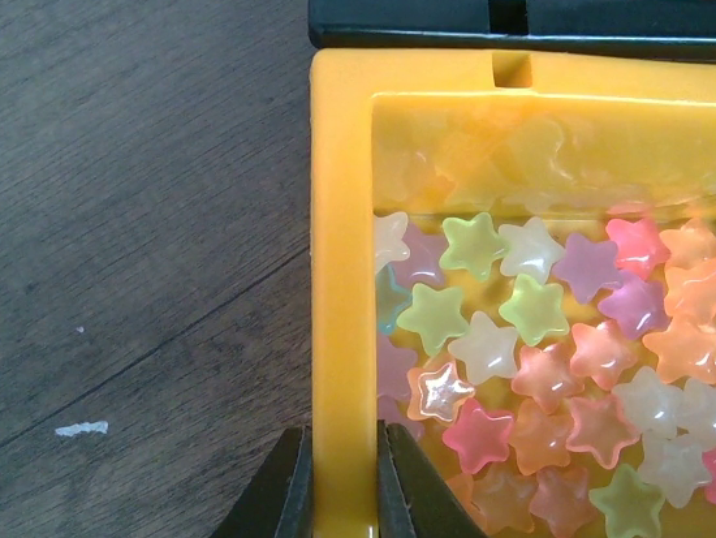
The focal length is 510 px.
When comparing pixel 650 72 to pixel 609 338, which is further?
pixel 609 338

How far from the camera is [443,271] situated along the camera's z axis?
0.501 ft

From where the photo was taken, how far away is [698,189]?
0.138m

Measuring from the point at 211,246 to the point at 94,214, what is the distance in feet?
0.125

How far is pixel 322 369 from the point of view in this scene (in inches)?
3.18

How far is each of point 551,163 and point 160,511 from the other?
0.466 feet

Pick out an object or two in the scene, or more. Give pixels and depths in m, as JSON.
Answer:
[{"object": "yellow bin", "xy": [340, 211], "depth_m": 0.084}, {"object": "star candies", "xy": [533, 369], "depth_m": 0.152}]

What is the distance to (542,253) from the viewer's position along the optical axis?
15.6 cm

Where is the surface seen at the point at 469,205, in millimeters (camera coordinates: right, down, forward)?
(32, -18, 147)

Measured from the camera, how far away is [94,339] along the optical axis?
15.1 cm

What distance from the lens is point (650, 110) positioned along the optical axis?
0.308 ft

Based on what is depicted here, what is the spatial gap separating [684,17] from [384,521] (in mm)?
102

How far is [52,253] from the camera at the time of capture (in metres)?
0.154

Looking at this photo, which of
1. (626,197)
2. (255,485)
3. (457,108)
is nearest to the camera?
(255,485)

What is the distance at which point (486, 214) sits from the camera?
0.507 feet

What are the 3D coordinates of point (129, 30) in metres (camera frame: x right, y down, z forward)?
(-0.076, -0.080, 0.167)

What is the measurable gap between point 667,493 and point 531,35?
0.441 feet

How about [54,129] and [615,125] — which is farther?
[54,129]
